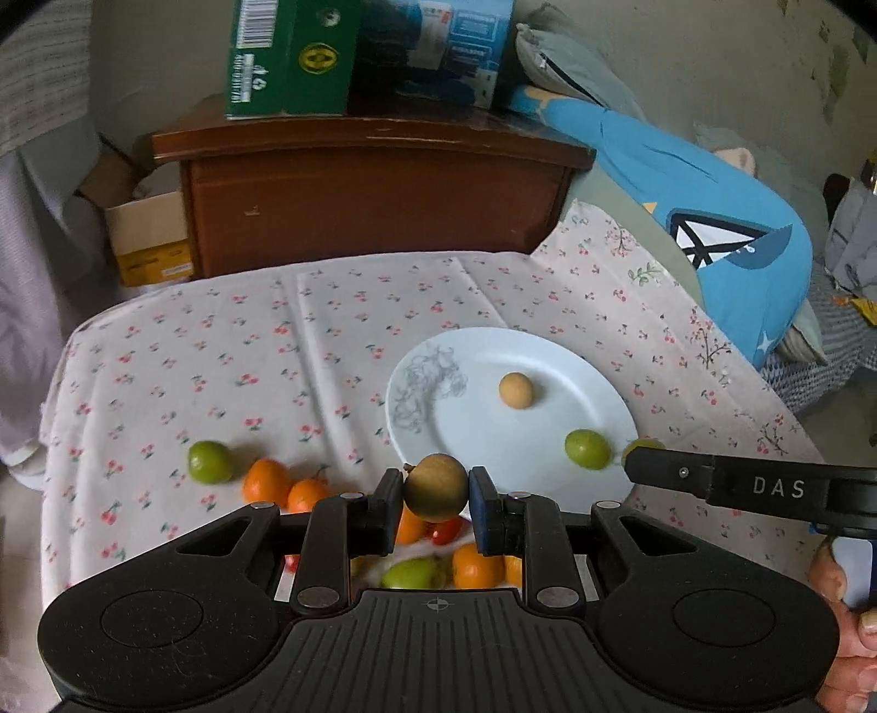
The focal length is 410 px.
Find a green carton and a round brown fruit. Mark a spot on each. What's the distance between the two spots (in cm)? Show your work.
Green carton: pixel (294, 50), depth ≈ 24.8 cm
Round brown fruit: pixel (437, 486), depth ≈ 14.0 cm
Gap across the image ≈ 34.0 cm
Depth gap = 24.8 − 14.0 = 10.8 cm
Distance = √(gap across the image² + depth gap²) = √(34.0² + 10.8²) = 35.7 cm
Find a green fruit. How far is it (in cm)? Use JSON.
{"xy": [586, 449], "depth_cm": 27.3}
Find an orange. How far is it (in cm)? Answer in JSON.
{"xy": [476, 570], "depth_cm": 20.2}
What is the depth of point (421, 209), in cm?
42.6
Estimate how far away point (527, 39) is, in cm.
40.3
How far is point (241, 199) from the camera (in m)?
0.339
